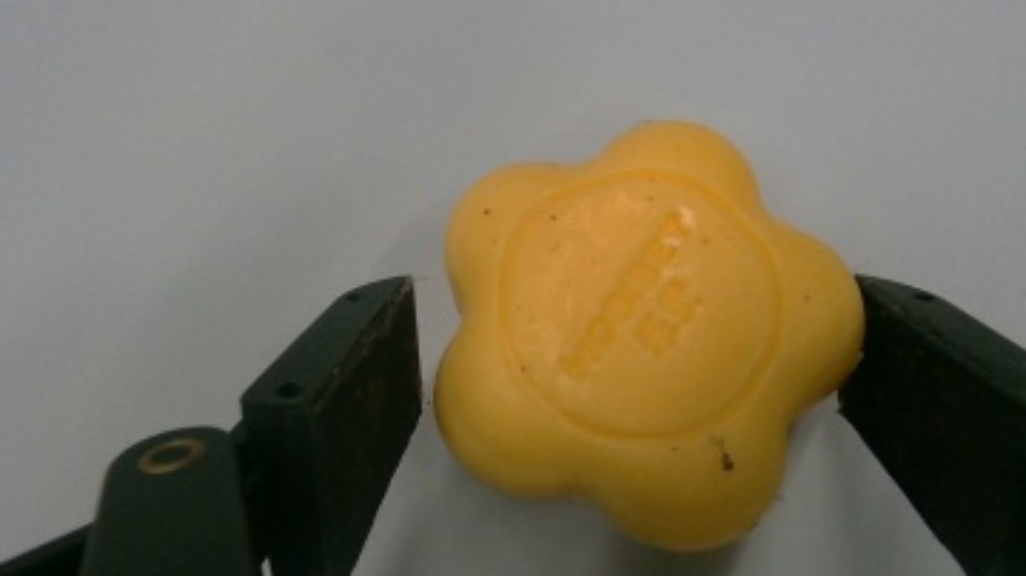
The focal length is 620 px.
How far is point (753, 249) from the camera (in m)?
0.087
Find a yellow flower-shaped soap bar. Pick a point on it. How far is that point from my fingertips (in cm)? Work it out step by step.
Where the fingertips would meet: pixel (617, 320), depth ≈ 11.4 cm
Yellow flower-shaped soap bar: pixel (659, 335), depth ≈ 8.3 cm
Ahead = object depth - fingertip depth = 8.3 - 11.4 = -3.1 cm
Right of the fingertips ≈ 0.3 cm
Down from the fingertips ≈ 0.0 cm
Total distance = √(ahead² + right² + down²) = √((-3.1)² + 0.3² + 0.0²) = 3.1 cm
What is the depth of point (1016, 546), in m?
0.066
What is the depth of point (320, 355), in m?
0.073
